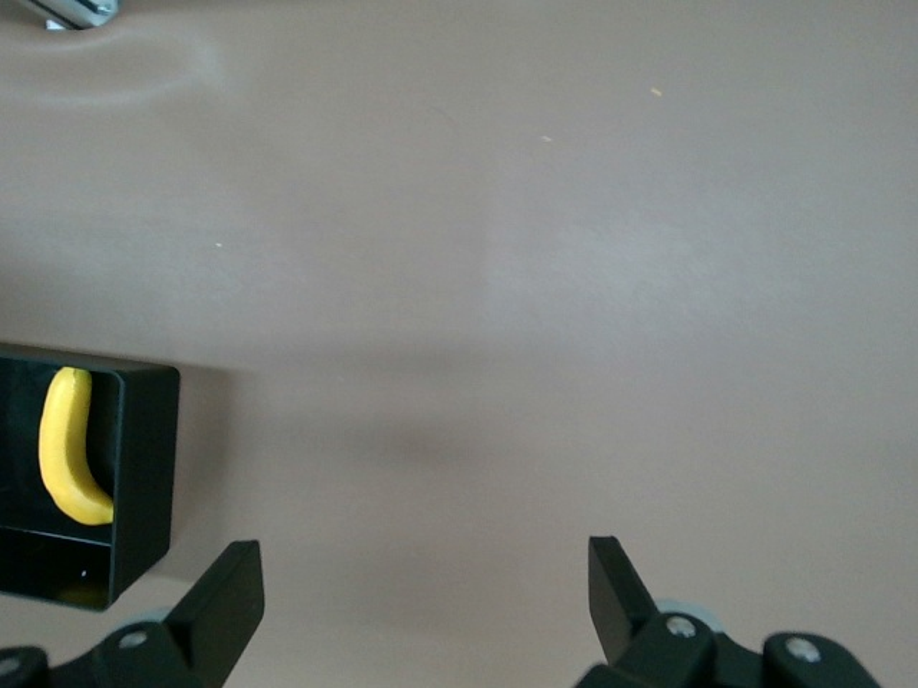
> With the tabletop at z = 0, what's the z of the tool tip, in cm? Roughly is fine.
41 centimeters.
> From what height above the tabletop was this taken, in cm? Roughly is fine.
57 centimeters.
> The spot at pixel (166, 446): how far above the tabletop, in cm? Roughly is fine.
2 centimeters.
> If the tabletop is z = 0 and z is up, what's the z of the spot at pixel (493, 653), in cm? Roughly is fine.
0 centimeters.
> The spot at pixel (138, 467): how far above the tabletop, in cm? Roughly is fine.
7 centimeters.
